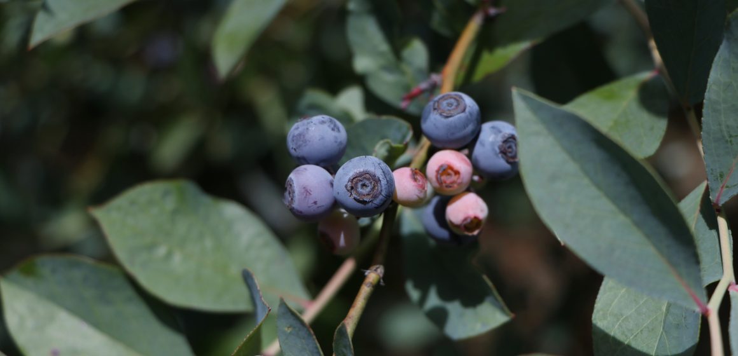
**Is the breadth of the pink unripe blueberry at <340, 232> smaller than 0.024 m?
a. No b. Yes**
b

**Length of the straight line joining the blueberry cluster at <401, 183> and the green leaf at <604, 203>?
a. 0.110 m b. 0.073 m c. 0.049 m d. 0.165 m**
c

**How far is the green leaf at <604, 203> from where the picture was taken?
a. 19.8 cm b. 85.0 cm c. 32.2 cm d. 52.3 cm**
a

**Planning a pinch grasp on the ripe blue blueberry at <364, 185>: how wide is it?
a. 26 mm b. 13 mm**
b

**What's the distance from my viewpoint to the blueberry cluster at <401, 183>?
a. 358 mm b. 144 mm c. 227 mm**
c

